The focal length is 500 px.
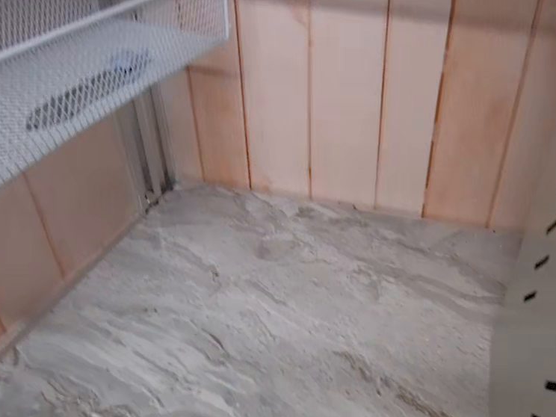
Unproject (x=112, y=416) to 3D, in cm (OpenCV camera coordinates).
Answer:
(-9.9, 11.8, 30.3)

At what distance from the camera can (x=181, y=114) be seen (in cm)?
55.7

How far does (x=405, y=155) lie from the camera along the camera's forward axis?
48.6 centimetres

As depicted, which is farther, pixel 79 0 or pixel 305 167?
pixel 305 167

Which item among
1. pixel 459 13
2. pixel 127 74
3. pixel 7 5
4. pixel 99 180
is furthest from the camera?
pixel 99 180

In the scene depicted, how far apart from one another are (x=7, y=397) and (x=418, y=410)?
254 millimetres

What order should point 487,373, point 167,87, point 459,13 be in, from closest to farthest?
point 487,373, point 459,13, point 167,87

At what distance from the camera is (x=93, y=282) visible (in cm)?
41.5

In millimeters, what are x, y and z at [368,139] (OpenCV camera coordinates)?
(88, -58, 494)

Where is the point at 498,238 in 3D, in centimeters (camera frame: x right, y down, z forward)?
(20.1, 2.5, 43.9)

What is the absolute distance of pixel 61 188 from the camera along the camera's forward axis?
0.468 metres

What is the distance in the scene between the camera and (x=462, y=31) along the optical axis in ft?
1.407

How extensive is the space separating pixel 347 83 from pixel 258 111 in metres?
0.094

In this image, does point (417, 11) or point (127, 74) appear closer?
point (127, 74)

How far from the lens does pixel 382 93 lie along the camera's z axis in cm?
47.2

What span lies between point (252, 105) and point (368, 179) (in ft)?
0.429

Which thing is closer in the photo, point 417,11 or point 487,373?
point 487,373

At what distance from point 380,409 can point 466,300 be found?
126 mm

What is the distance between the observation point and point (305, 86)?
0.496m

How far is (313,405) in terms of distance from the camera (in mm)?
297

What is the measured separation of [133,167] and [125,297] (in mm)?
170

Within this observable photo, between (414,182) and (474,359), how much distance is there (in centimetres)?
21.0

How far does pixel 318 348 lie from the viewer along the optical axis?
338 millimetres
